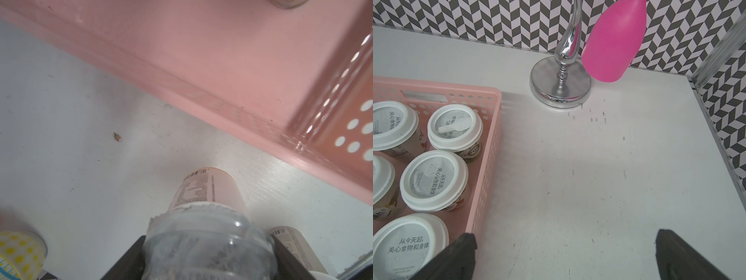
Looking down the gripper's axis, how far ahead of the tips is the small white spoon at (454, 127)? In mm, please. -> 181
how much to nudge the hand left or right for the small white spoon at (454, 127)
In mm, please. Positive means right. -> -150
